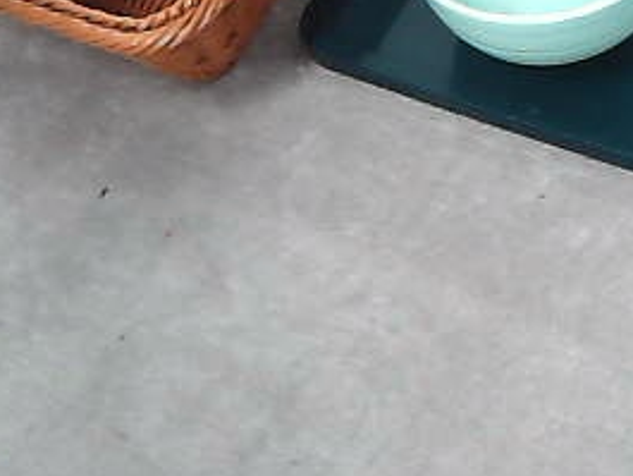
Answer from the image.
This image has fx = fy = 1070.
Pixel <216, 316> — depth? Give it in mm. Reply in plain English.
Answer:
Around 443 mm.
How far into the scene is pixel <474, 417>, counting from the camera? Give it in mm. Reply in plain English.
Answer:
387 mm from the camera.
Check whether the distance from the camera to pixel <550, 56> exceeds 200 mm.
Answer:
Yes
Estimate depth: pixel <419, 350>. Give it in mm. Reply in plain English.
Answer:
It's about 407 mm away.
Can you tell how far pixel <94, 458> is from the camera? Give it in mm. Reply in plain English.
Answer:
Estimated at 426 mm.
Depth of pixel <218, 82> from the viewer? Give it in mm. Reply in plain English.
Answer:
Pixel <218, 82> sits about 511 mm away.
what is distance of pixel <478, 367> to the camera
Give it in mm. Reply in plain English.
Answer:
I'd say 396 mm.
